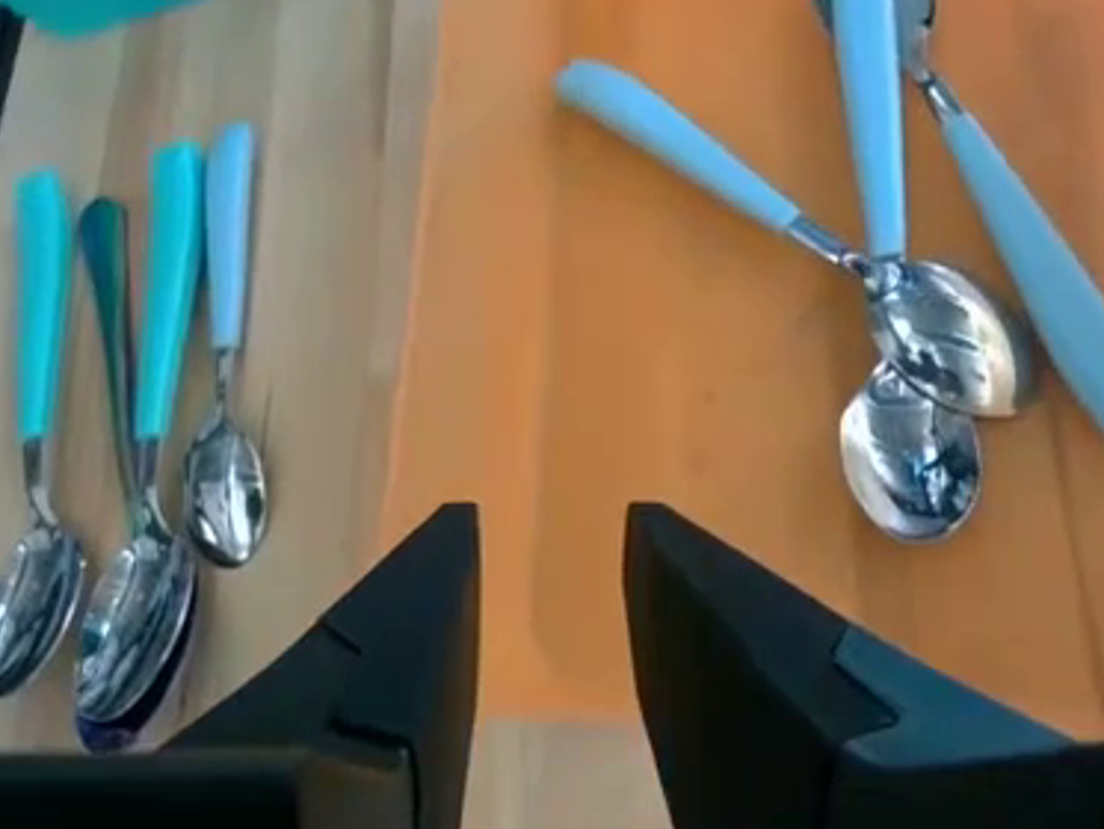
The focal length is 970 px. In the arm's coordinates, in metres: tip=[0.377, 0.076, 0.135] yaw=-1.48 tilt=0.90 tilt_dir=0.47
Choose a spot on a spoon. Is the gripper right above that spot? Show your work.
Spoon: at (226, 484)
Going straight down, the gripper lands at: (771, 710)
Offset right in the image ≈ -0.149 m
Offset up in the image ≈ 0.072 m
Image right, in the arm's axes = (cos(yaw), sin(yaw)) = (cos(-1.48), sin(-1.48)) = (0.091, -0.996)
Image up, in the arm's axes = (-sin(yaw), cos(yaw)) = (0.996, 0.091)
Move = offset right · image right + offset up · image up = -0.149 · (0.091, -0.996) + 0.072 · (0.996, 0.091) = (0.058, 0.155) m
New position = tip + move = (0.377, 0.076) + (0.058, 0.155) = (0.435, 0.231) m
Length of the move = √(0.058² + 0.155²) = 0.165 m
Lined up (within 0.02 m)? 0.165 ≥ 0.02, so no
